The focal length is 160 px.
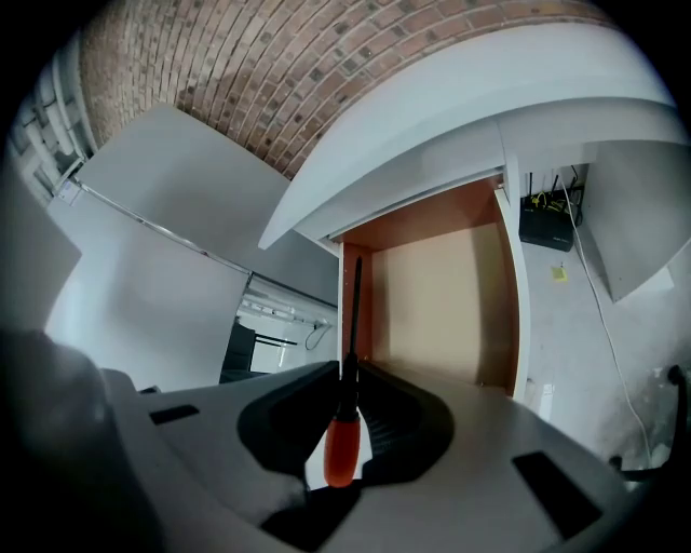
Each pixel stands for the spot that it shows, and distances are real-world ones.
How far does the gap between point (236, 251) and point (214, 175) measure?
0.33 metres

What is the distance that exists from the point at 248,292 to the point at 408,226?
0.64 meters

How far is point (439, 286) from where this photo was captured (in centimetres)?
28.8

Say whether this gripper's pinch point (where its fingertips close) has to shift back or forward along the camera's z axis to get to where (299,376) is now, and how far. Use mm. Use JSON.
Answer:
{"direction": "back", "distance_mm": 30}

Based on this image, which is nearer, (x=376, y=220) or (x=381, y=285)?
(x=376, y=220)

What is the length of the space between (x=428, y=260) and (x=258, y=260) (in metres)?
0.58

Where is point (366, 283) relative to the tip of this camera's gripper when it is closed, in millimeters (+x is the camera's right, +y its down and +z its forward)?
(53, -50, 280)

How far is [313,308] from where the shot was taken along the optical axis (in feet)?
2.55

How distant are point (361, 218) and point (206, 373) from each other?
0.70 metres

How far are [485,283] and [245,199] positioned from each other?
80.9cm

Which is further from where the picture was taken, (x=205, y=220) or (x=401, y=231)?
(x=205, y=220)

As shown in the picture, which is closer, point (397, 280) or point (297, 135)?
point (397, 280)

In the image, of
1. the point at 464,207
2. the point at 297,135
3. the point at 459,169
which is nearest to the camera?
the point at 459,169

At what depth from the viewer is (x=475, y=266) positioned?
0.802 feet

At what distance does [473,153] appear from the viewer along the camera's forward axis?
107 mm

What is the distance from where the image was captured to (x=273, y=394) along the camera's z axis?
0.191 ft

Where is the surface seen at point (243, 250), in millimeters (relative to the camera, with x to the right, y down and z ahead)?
(-393, -122, 550)

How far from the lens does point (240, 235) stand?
543 millimetres

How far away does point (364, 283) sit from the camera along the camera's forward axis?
38.3 cm

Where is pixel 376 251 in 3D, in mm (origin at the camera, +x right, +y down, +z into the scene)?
(73, -78, 398)

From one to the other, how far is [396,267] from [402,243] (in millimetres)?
55

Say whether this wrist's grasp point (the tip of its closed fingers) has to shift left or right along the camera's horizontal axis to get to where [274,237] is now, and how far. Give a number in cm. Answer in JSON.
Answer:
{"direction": "left", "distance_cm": 11.0}

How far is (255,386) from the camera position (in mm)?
61

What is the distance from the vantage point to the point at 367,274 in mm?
391

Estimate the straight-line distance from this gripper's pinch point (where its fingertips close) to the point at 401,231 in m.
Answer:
0.26

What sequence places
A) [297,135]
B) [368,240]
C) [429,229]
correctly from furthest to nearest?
1. [297,135]
2. [368,240]
3. [429,229]

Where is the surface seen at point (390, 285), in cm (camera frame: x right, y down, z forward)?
(9.9, 0.8, 36.5)
